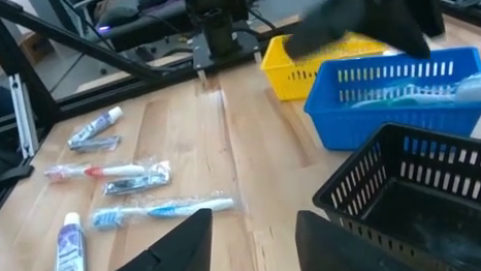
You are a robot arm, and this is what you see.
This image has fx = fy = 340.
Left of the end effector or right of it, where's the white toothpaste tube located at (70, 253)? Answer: Left, judging by the image.
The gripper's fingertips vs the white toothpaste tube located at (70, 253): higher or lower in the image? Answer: The gripper's fingertips are higher in the image.
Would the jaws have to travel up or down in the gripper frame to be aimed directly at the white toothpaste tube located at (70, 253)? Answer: Move down.
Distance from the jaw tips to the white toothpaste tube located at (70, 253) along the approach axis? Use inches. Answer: 7.1 inches.
